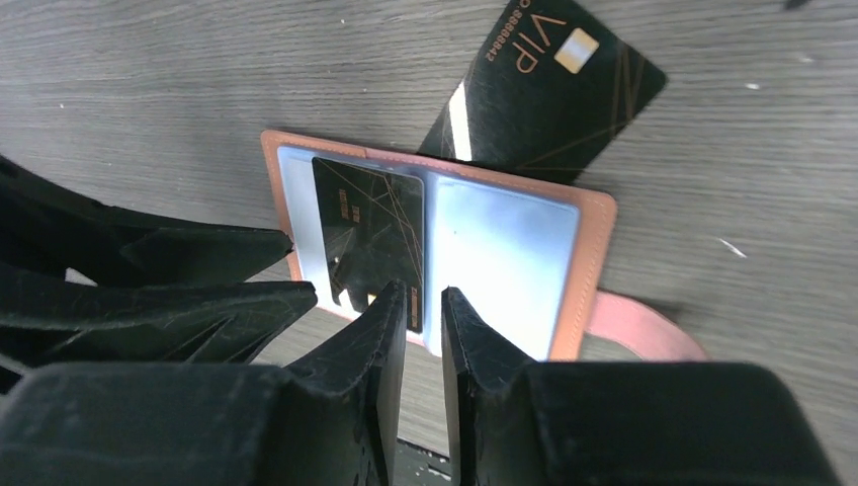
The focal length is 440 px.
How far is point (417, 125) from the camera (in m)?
0.173
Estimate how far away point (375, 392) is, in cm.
7.8
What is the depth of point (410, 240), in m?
0.191
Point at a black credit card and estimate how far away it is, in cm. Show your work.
Pixel: (559, 85)
Opposite edges: (473, 62), (605, 145)
Apparent size = √((605 − 473)² + (145 − 62)²) = 156 px
True size ≈ 5.3 cm
Distance from the camera = focal length × true size ÷ apparent size = 440 × 5.3 ÷ 156 = 14.9 cm
